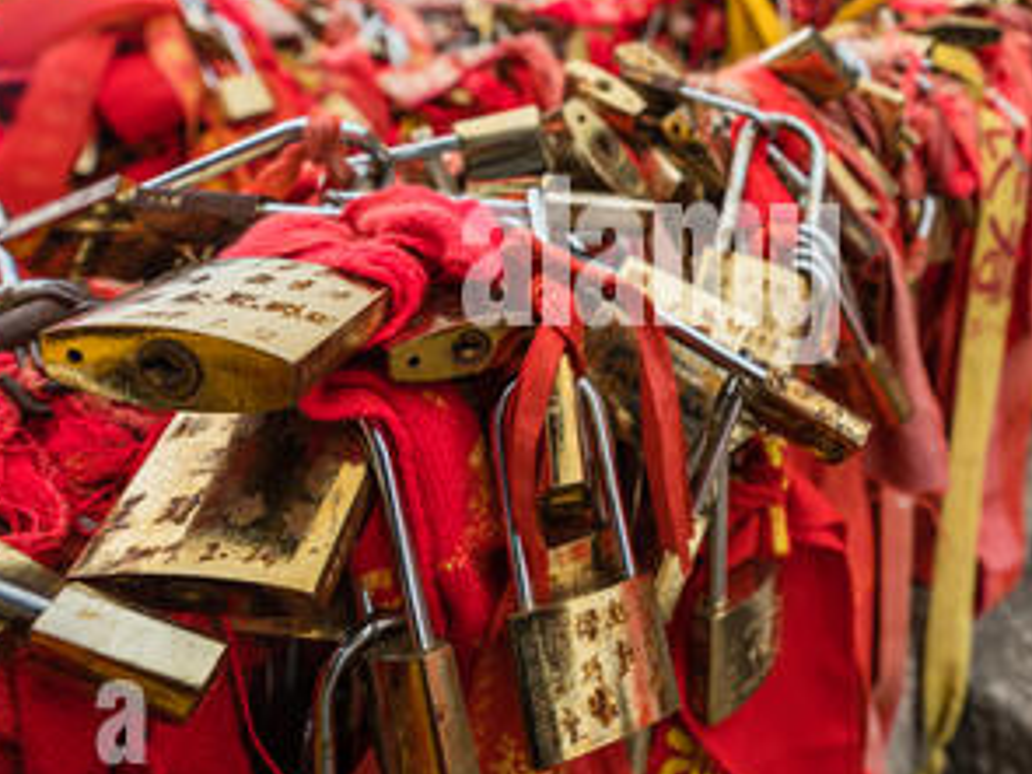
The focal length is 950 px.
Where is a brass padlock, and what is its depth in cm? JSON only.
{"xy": [585, 628], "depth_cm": 25.3}
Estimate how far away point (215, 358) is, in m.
0.206
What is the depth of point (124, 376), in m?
0.213
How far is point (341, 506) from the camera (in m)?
0.237
